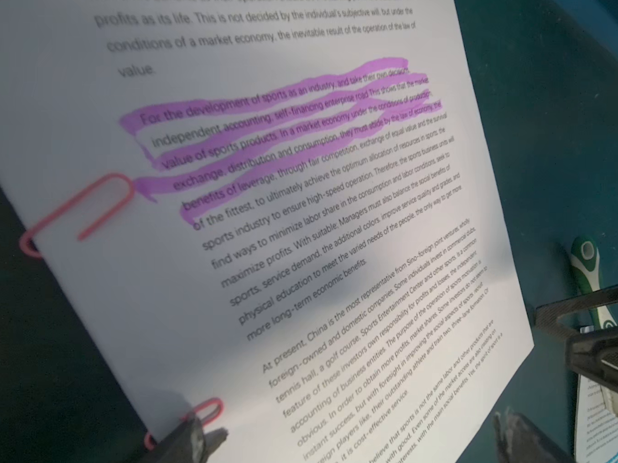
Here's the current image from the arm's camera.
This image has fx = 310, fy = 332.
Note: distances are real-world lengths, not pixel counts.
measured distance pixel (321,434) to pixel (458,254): 11.6 cm
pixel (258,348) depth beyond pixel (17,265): 2.5 cm
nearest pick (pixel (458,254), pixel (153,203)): pixel (153,203)
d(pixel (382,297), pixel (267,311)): 5.7 cm
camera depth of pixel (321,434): 12.4 cm
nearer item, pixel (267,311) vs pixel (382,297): pixel (267,311)
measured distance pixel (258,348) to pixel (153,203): 5.8 cm
